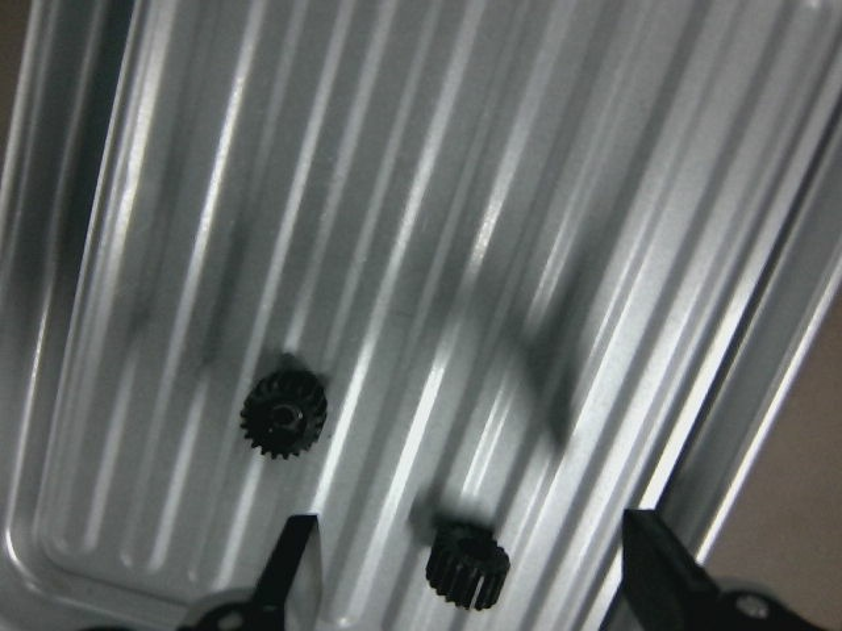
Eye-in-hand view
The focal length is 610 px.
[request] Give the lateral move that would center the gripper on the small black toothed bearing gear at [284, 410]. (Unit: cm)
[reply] The lateral shift required before the jaws line up with the small black toothed bearing gear at [284, 410] is 4.8 centimeters left.
